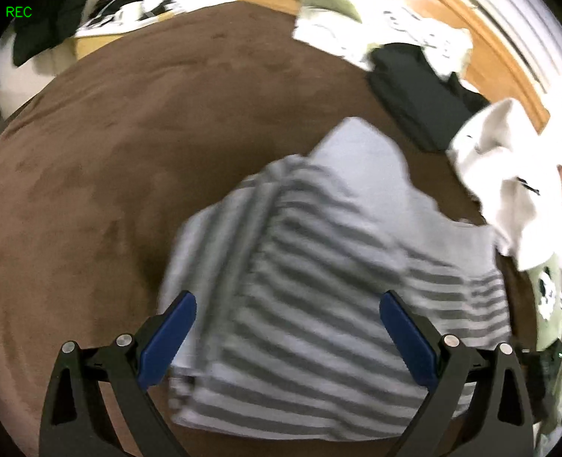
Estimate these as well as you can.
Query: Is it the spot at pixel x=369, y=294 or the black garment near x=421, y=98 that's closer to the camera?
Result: the spot at pixel x=369, y=294
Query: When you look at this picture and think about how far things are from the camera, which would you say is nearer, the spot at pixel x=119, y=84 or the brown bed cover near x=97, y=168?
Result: the brown bed cover near x=97, y=168
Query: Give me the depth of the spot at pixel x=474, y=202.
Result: 374 mm
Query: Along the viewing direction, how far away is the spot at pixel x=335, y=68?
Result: 405 mm
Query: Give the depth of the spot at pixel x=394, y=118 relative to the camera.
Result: 380 mm
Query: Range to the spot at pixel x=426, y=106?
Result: 369 mm
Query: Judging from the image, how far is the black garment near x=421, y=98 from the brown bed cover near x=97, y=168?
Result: 569 mm
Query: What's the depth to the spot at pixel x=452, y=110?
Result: 369 mm
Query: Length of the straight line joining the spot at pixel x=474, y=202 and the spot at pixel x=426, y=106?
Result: 238 mm
